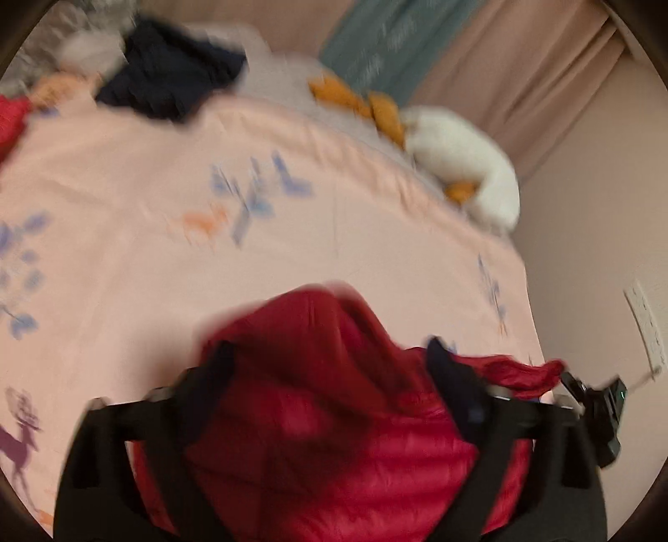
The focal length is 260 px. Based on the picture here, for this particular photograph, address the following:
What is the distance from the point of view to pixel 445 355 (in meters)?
0.097

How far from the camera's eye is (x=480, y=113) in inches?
37.15

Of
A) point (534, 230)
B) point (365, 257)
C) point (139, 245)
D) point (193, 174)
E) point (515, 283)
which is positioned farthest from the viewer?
point (534, 230)

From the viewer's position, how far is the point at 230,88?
1.295 feet

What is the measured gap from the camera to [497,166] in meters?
0.576

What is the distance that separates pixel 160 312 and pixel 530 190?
66.46 inches

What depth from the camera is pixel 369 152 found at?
0.465 metres

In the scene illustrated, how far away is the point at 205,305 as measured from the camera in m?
0.221

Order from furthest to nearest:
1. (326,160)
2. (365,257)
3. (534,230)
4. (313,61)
(534,230)
(313,61)
(326,160)
(365,257)

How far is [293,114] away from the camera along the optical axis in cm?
41.7

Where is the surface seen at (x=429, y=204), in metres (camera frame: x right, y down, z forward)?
(0.224, -0.151, 0.540)

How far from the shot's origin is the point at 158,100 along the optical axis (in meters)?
0.267

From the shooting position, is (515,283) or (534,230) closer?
(515,283)

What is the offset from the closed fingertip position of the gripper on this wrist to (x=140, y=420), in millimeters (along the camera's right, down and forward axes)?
(-58, 12, -78)

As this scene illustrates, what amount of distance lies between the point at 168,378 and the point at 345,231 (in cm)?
32.2

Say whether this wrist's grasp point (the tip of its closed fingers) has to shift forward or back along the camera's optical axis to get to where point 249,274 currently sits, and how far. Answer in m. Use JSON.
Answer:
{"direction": "forward", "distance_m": 0.139}

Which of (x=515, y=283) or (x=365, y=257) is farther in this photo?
(x=515, y=283)

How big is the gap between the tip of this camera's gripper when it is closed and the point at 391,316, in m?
0.236

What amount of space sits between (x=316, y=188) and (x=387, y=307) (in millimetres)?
233

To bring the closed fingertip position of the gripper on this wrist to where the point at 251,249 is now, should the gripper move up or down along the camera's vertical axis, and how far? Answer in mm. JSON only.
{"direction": "up", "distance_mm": 60}

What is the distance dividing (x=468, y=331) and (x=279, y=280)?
0.362 meters

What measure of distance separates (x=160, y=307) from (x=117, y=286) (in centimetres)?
5.1

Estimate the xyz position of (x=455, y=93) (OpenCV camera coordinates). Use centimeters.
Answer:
(58.9, -84.0, 89.0)

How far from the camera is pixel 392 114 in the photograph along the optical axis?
2.110ft

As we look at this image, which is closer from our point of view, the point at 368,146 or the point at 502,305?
the point at 368,146

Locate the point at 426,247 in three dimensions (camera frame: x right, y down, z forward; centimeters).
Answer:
(20.1, -4.8, 51.1)

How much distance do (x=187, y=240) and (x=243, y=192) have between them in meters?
0.121
